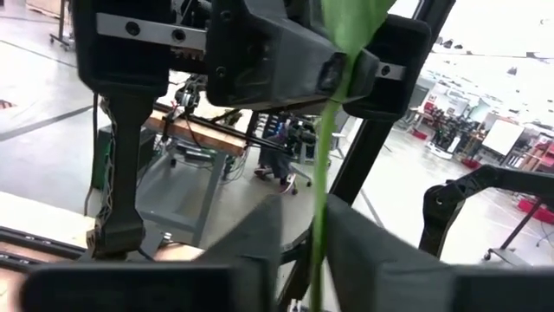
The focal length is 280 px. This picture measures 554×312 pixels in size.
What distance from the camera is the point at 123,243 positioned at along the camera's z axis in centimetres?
50.0

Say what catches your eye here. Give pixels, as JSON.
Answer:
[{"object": "long green stem", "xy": [322, 173]}]

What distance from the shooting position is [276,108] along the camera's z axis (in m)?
0.128

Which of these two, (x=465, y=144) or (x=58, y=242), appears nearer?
(x=58, y=242)

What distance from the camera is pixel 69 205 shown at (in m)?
2.002

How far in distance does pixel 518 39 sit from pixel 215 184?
4982 mm

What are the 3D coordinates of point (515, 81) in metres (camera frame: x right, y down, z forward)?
(3.708, -1.197, 4.339)

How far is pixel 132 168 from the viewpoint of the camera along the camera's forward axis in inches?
19.04

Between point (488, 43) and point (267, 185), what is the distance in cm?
413.8

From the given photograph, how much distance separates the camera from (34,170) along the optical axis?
2207mm

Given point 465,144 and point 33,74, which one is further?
point 465,144

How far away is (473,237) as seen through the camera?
11.987 feet

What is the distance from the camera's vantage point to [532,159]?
4.381m

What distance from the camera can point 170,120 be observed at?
1486 millimetres

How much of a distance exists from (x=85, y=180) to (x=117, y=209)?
224.8cm

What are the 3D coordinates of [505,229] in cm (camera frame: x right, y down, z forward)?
(346.1, 107.9, 422.0)

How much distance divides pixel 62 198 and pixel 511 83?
594.6 cm

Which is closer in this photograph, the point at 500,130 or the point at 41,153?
the point at 41,153
